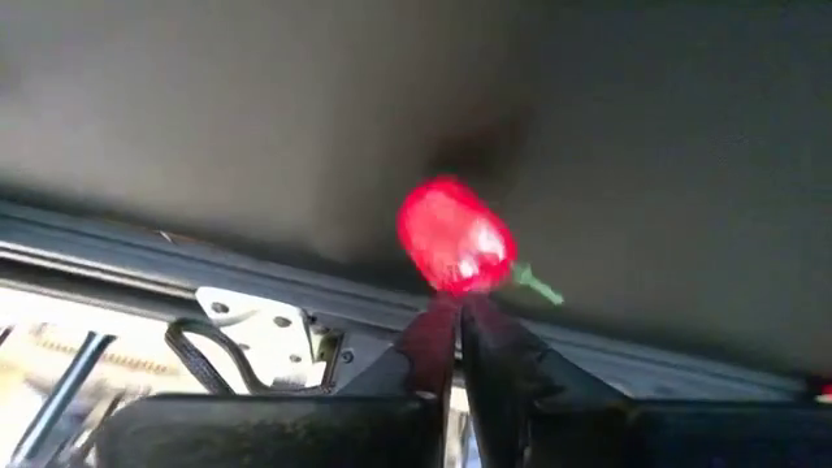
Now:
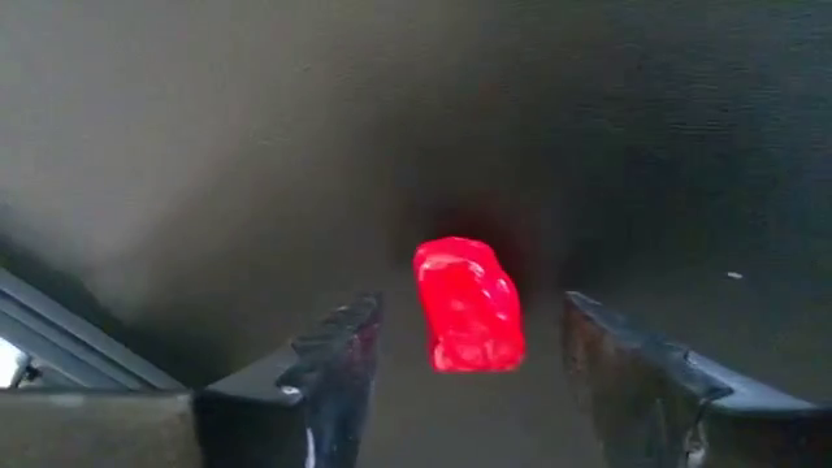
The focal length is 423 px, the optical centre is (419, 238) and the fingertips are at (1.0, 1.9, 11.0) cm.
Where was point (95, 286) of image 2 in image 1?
[313, 247]
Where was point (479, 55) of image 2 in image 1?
out of view
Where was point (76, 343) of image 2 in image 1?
[319, 290]
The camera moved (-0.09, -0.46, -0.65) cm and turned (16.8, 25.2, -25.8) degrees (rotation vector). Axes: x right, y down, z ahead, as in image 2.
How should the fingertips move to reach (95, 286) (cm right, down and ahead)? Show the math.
In image 1: (313, 247)
Lens distortion: too large to triangulate
Estimated depth ≈ 15.7 cm
Right of the camera ≈ -12.2 cm
Down from the camera ≈ 1.8 cm
From the fingertips = (right, down, depth) - fingertips = (-12.2, 1.8, 15.7) - (1.0, 1.9, 11.0) = (-13.2, -0.1, 4.7) cm
Is that point where the fingertips would close? no
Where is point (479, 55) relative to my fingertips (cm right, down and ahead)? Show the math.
In image 1: out of view, so can't triangulate
Estimated depth ≈ 9.3 cm
Right of the camera = (x - centre x) · depth / focal length = (479 - 419) · 9.3 / 423 = 1.3 cm
Down from the camera = (y - centre y) · depth / focal length = (55 - 238) · 9.3 / 423 = -4.0 cm
From the fingertips = (right, down, depth) - fingertips = (1.3, -4.0, 9.3) - (1.0, 1.9, 11.0) = (0.3, -5.9, -1.7) cm
Is that point where the fingertips would close? no
